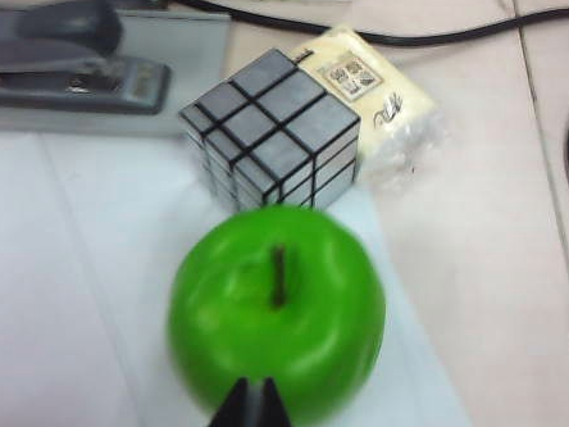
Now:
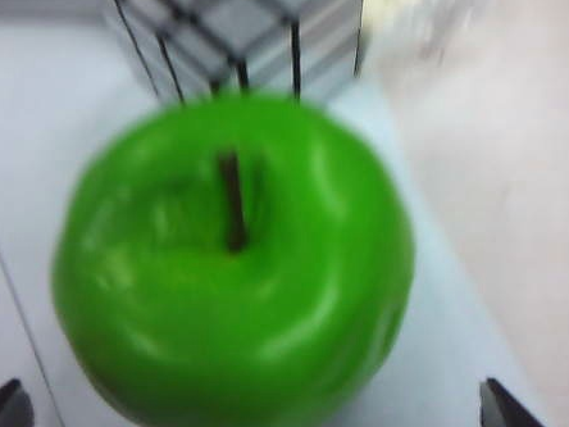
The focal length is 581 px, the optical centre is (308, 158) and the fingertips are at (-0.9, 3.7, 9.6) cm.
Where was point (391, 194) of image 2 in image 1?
[371, 273]
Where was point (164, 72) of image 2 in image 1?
[225, 184]
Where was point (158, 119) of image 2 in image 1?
[234, 222]
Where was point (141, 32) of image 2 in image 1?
[216, 160]
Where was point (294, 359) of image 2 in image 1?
[311, 372]
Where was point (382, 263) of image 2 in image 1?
[365, 315]
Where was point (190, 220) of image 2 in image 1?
[251, 287]
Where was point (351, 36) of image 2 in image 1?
[350, 160]
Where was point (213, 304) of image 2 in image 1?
[264, 338]
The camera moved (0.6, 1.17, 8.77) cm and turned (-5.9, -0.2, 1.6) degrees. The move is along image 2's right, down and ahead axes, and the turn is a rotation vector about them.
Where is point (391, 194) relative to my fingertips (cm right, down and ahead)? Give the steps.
Match in image 1: (371, 273)
Lens distortion: small
Corrected for the turn = (371, 273) rotated by (5.9, 0.2, -1.6) degrees = (374, 210)
Shift in x = 374 − 391 = -17 px
Pixels from centre = 374 − 308 = 66 px
Depth = (focal length × move right − pixels from centre × move ahead) ÷ shift = (581 × 0.6 − 66 × 8.77) ÷ (-17) = (348.6 − 578.82) ÷ (-17) = -230.22 ÷ (-17) = 13.5 cm
Right of the camera = (x − centre x) × depth ÷ focal length = (391 − 308) × 13.5 ÷ 581 = 1.9 cm
Down from the camera = (y − centre y) × depth ÷ focal length = (194 − 158) × 13.5 ÷ 581 = 0.8 cm
Offset = (right, down, depth) − fingertips = (1.9, 0.8, 13.5) − (-0.9, 3.7, 9.6) = (2.8, -2.9, 3.9) cm
Between the fingers? no
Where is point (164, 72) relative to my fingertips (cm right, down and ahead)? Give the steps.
Match in image 1: (225, 184)
Lens distortion: small
Corrected for the turn = (225, 184) rotated by (5.9, 0.2, -1.6) degrees = (227, 126)
Shift in x = 227 − 164 = 63 px
Pixels from centre = 227 − 308 = -81 px
Depth = (focal length × move right − pixels from centre × move ahead) ÷ shift = (581 × 0.6 − (-81) × 8.77) ÷ 63 = (348.6 − (-710.37)) ÷ 63 = 1058.97 ÷ 63 = 16.8 cm
Right of the camera = (x − centre x) × depth ÷ focal length = (164 − 308) × 16.8 ÷ 581 = -4.2 cm
Down from the camera = (y − centre y) × depth ÷ focal length = (72 − 158) × 16.8 ÷ 581 = -2.5 cm
Offset = (right, down, depth) − fingertips = (-4.2, -2.5, 16.8) − (-0.9, 3.7, 9.6) = (-3.3, -6.2, 7.2) cm
Between the fingers? no
